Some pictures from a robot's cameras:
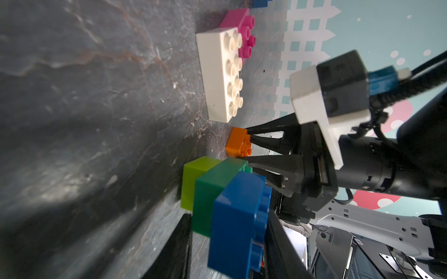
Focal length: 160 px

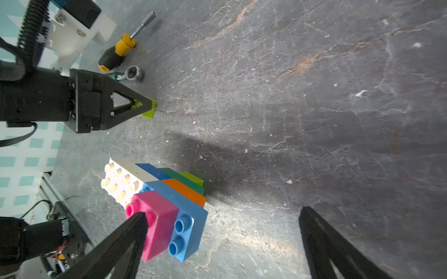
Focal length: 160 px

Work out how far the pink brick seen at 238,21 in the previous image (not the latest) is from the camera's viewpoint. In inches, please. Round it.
5
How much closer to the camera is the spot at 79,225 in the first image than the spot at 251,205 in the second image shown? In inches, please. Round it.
4
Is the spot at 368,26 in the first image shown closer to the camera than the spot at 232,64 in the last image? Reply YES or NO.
NO
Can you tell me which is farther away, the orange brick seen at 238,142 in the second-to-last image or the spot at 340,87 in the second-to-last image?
orange brick seen at 238,142 in the second-to-last image
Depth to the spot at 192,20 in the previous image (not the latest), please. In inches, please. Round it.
4
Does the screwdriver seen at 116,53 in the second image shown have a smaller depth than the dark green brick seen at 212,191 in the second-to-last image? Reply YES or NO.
NO
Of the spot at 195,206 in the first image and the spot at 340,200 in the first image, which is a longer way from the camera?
spot at 340,200 in the first image
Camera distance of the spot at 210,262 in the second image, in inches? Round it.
7
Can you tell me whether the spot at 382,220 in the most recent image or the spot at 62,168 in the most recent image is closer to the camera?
spot at 382,220 in the most recent image
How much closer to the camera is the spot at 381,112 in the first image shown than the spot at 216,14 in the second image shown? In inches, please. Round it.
4
